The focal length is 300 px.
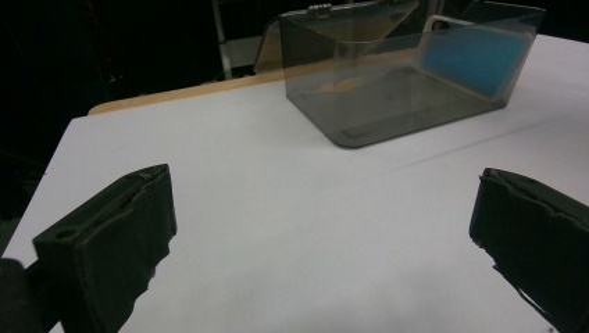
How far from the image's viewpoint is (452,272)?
17.6cm

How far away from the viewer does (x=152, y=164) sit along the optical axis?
0.935ft

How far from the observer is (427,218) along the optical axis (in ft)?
0.693

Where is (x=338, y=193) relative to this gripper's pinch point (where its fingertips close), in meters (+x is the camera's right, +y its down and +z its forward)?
(0.025, 0.015, 0.125)

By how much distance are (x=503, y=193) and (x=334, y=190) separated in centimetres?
16.4

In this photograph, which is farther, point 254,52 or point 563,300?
point 254,52

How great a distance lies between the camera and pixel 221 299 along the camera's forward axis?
171mm

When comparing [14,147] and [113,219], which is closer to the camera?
[113,219]

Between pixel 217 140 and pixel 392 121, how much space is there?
17.5 centimetres

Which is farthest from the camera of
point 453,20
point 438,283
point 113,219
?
point 453,20

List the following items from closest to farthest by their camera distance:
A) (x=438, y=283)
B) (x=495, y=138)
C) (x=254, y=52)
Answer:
(x=438, y=283) < (x=495, y=138) < (x=254, y=52)

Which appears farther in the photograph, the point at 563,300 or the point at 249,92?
the point at 249,92

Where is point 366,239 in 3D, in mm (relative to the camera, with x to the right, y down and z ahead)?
(48, 49, 199)

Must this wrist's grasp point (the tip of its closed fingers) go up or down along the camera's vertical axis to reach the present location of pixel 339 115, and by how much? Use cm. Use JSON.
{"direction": "up", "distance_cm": 5.2}

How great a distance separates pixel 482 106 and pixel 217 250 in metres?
0.304

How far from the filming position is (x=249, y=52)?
1.704 meters

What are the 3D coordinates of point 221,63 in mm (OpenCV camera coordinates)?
(-397, -573, 1666)

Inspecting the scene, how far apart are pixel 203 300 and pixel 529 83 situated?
45.9cm

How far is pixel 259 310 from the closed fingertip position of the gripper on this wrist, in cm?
9.4

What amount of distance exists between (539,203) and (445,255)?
131 mm

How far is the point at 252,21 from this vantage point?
5.561ft

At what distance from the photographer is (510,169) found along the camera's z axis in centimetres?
24.9

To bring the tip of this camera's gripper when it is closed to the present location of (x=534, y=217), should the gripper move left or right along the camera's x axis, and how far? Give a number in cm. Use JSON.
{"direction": "right", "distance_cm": 4.6}

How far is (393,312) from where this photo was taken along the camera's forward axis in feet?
0.522

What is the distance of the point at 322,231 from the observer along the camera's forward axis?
0.207 m

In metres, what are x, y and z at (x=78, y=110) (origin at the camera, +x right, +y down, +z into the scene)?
(-0.926, -0.241, 1.286)

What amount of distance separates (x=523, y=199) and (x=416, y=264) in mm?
123
